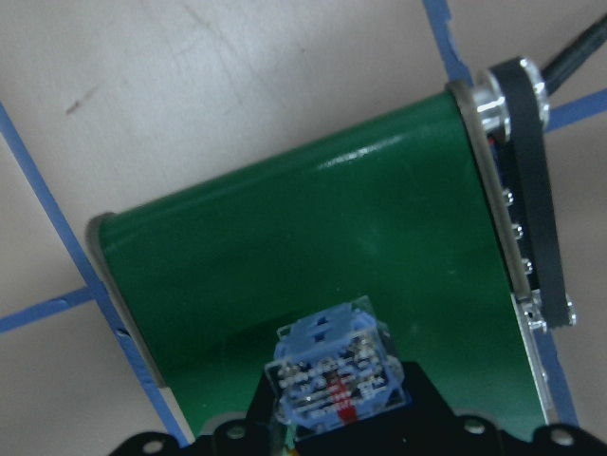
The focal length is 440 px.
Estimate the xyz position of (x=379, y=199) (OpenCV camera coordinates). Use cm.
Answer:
(2.6, -1.0, 15.8)

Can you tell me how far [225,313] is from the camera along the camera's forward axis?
0.177m

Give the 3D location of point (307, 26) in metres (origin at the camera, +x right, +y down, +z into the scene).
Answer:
(0.000, -0.099, 0.215)

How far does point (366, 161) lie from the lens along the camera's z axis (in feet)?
0.506

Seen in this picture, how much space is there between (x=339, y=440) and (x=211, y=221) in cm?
8.8

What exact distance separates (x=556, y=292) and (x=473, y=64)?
111 millimetres

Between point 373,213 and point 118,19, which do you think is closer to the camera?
point 373,213

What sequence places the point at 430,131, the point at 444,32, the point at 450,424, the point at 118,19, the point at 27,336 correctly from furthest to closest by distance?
the point at 27,336, the point at 118,19, the point at 444,32, the point at 430,131, the point at 450,424

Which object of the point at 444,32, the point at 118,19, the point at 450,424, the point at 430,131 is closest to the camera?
the point at 450,424

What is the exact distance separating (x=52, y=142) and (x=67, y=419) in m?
0.192

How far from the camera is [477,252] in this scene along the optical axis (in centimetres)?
16.0

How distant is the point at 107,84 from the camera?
0.238 meters

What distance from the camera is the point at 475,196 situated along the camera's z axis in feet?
0.508

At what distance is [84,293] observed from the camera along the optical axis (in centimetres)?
27.8

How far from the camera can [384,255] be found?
0.164m

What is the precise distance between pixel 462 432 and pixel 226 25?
20.5 cm

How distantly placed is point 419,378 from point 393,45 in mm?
154

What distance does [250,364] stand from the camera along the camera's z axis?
18.2 centimetres

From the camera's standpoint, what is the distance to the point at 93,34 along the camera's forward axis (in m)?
0.232

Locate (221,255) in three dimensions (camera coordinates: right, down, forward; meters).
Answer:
(-0.033, 0.011, 0.170)

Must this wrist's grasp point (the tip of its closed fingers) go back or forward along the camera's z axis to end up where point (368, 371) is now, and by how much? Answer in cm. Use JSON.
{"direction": "back", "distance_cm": 3.0}

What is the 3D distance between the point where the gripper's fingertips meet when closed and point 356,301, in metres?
0.032

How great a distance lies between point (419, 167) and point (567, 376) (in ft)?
0.583

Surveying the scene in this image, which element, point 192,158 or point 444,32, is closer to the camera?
point 444,32

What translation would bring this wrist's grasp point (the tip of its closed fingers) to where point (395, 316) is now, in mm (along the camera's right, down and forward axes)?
(22, -24, 10)

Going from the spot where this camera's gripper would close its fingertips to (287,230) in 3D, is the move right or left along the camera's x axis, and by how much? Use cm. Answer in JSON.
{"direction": "left", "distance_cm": 1.9}

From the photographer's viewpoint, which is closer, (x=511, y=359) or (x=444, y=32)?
(x=511, y=359)
